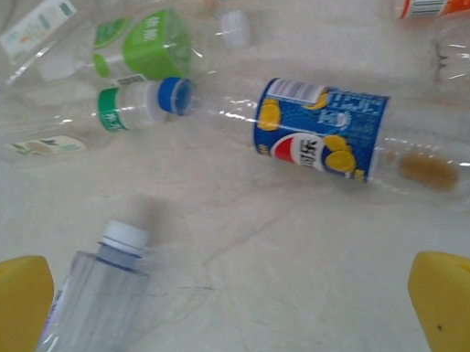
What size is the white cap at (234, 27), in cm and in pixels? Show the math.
True size: about 3.2 cm
Opposite edges: (231, 11), (239, 49)
Size in pixels = sqrt((239 - 231)^2 + (49 - 11)^2) = 39 px
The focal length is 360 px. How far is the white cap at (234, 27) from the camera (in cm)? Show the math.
Depth = focal length * true size / size in pixels = 360 * 3.2 / 39 = 29.5 cm
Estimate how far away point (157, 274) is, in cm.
27.4
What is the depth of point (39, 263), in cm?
9.0
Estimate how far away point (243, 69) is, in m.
0.33
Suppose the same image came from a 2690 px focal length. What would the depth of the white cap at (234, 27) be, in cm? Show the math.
Depth = focal length * true size / size in pixels = 2690 * 3.2 / 39 = 220.7 cm
